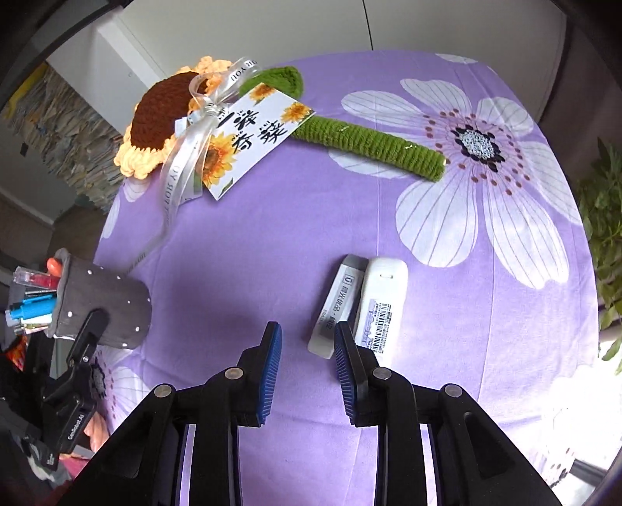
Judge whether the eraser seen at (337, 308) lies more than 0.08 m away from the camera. Yes
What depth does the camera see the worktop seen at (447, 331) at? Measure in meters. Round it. 0.12
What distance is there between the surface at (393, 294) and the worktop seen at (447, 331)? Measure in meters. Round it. 0.04
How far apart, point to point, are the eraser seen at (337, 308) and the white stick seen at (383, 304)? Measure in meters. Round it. 0.03
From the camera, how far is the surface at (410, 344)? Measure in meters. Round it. 0.13
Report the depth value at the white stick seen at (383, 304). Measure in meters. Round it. 0.12
